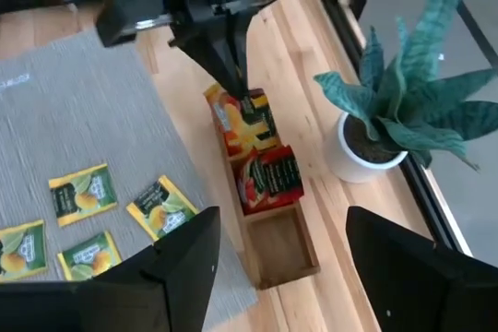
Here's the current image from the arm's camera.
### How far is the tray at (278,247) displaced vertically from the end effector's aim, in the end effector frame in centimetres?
down by 17.8

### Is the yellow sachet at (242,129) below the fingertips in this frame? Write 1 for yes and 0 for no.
0

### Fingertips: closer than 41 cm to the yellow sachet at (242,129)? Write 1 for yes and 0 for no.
1

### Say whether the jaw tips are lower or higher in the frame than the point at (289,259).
higher

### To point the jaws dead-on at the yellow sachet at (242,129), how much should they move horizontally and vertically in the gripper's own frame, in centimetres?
left by 3.3, then down by 3.5

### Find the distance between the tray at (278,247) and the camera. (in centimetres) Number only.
38.6

